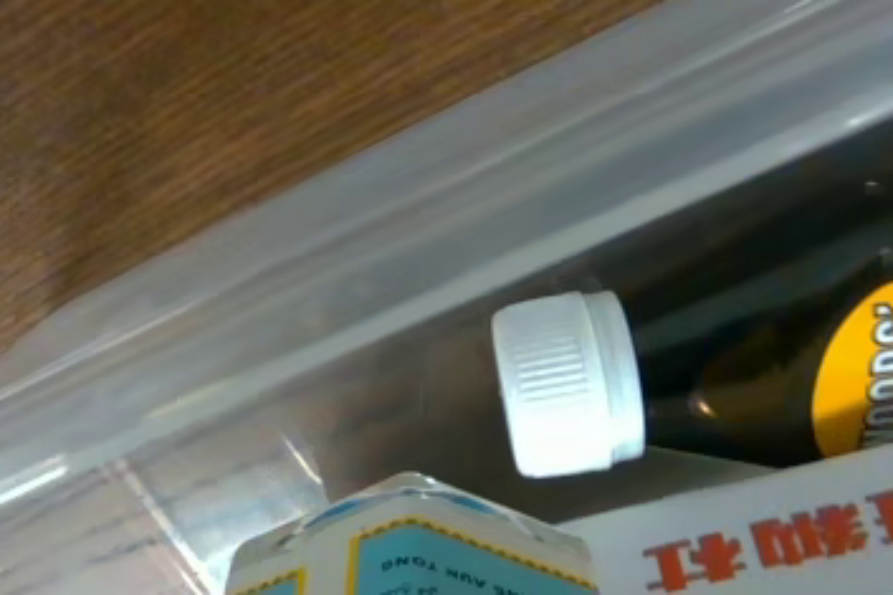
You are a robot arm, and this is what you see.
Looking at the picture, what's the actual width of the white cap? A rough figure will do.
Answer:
2 centimetres.
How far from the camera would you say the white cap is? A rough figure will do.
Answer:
13 centimetres.
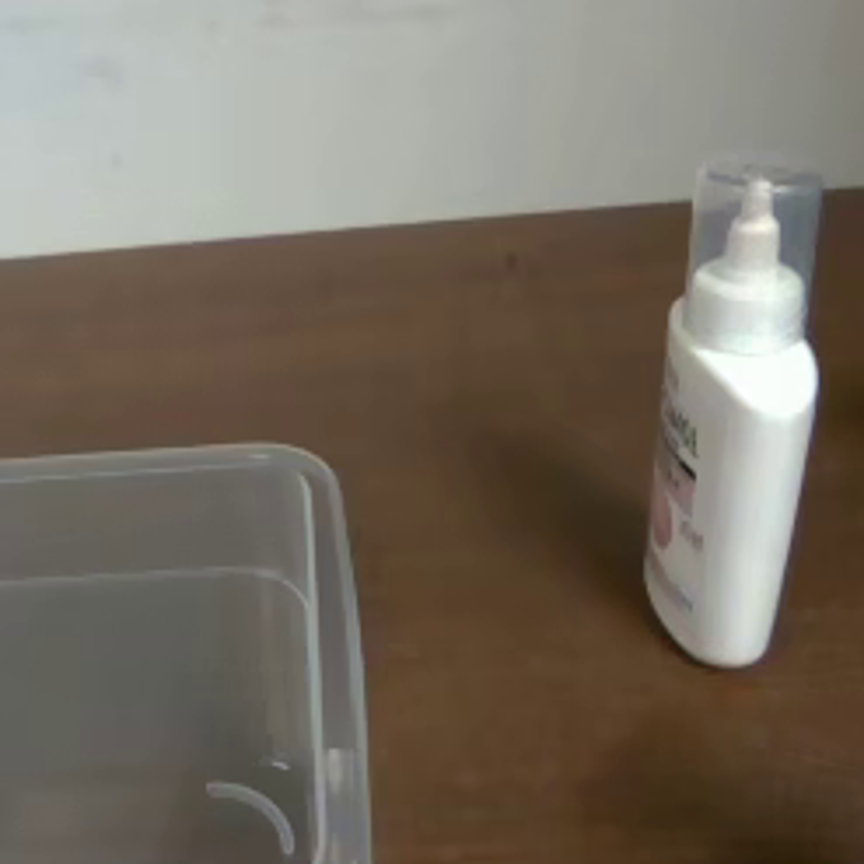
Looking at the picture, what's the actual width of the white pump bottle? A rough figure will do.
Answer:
4 centimetres.
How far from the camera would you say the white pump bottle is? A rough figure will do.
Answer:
28 centimetres.
